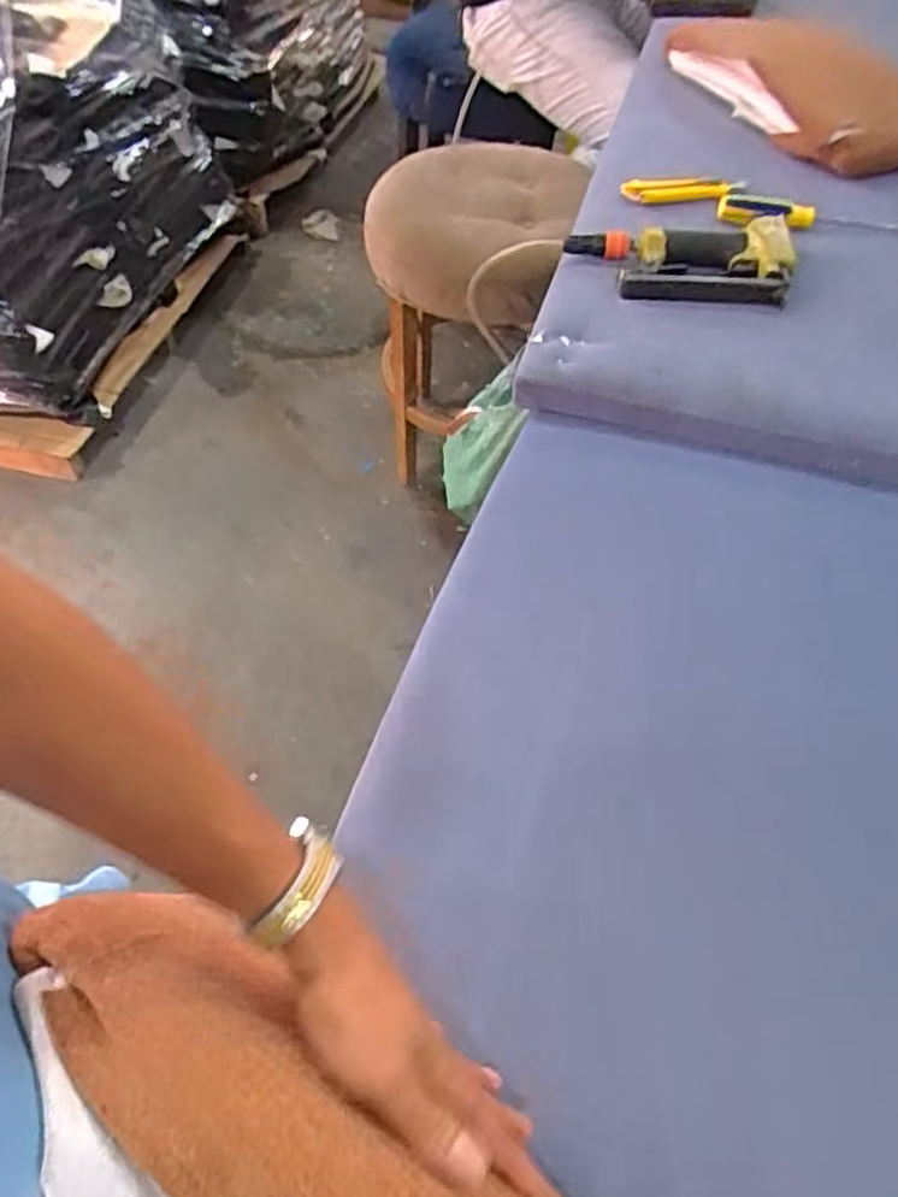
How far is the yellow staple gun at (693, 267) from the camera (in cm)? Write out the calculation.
Edge pixels: (563, 253), (796, 253)
Physical span ≈ 26.8 cm
Span in pixels = 796 - 563 = 233 px
Focal length ≈ 770 px
Distance = focal length · physical span / span in pixels = 770 · 26.8 / 233 = 88.6 cm
